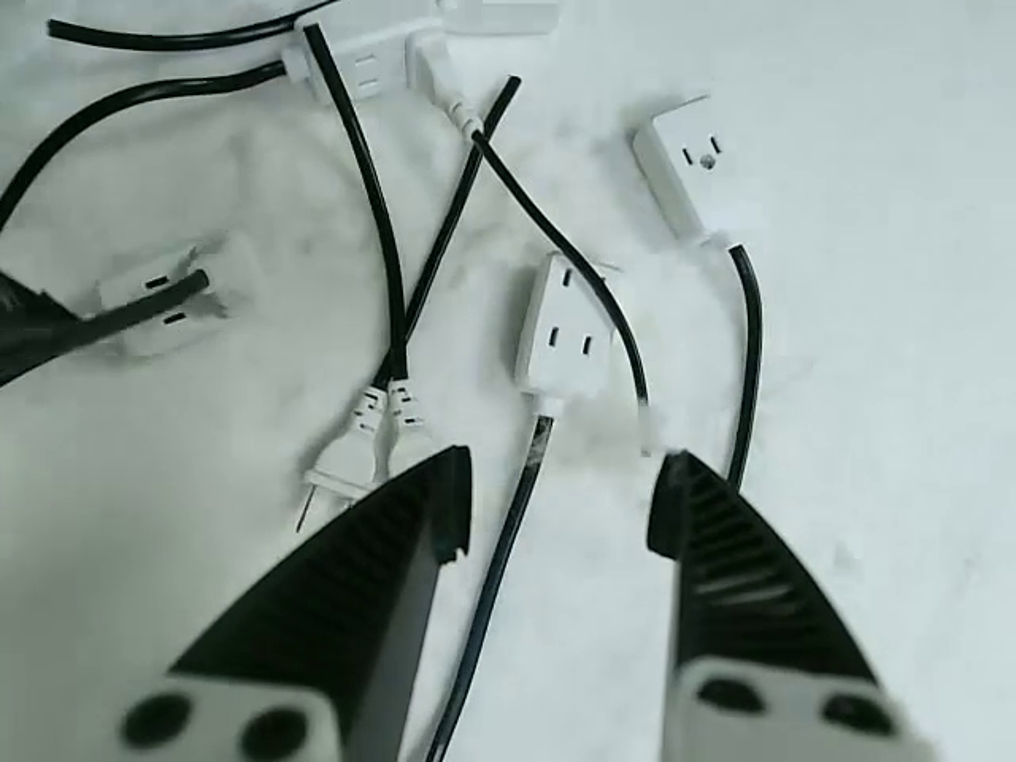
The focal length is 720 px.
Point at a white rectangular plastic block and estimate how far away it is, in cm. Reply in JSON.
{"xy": [683, 151], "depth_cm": 26.5}
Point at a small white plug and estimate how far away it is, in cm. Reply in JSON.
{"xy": [343, 469], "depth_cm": 24.3}
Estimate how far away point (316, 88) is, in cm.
26.6
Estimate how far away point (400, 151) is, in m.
0.271
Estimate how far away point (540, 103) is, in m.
0.283
